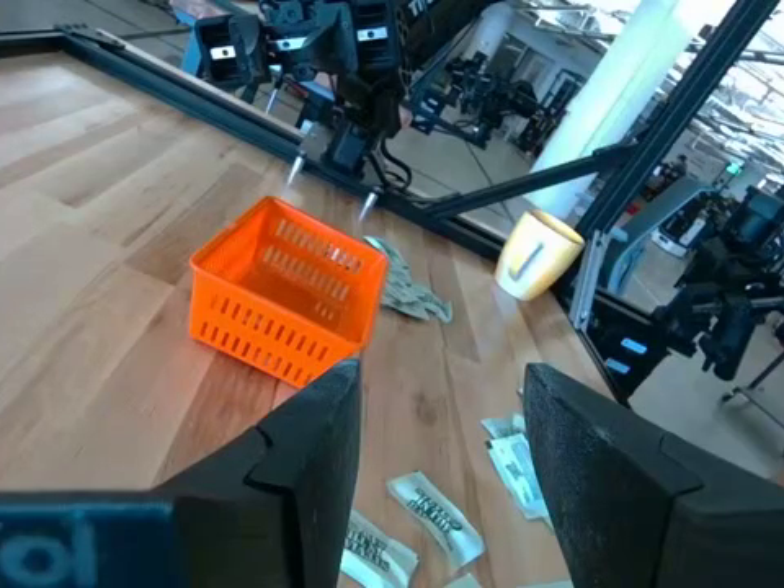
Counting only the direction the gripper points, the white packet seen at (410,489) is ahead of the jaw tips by 163 millimeters.
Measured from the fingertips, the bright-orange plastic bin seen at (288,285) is 348 millimeters away.
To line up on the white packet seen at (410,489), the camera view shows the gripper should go down.
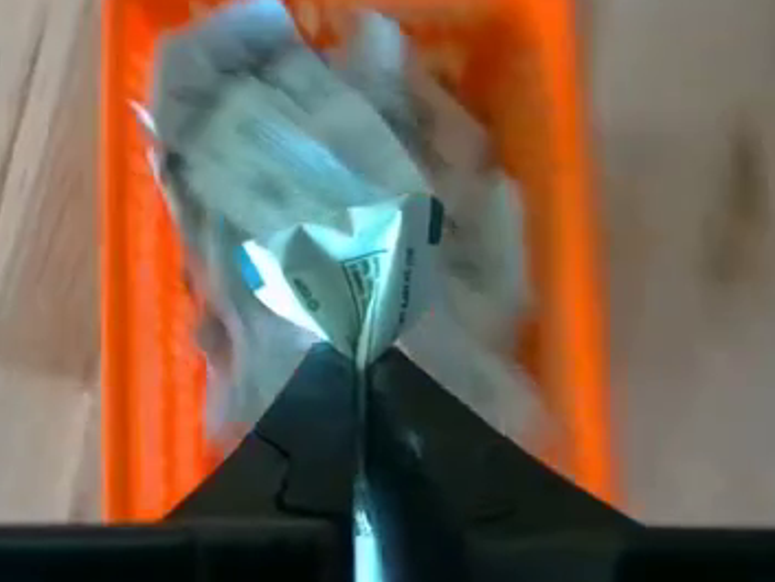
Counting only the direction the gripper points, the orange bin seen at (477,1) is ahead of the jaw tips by 105 millimeters.
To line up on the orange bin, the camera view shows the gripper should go up.
